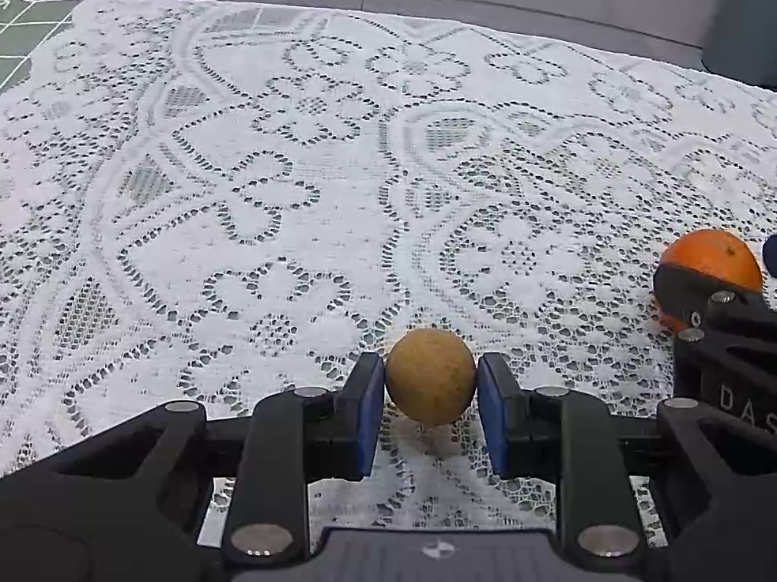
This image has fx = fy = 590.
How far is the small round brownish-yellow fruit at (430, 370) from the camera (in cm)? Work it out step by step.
Real size ≈ 2.6 cm
Edges: (430, 328), (430, 426)
Apparent size = 426 − 328 = 98 px
Distance from the camera = focal length × real size ÷ apparent size = 590 × 2.6 ÷ 98 = 15.7 cm
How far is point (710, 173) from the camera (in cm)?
31.5
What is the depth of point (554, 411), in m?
0.10
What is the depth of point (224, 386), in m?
0.17
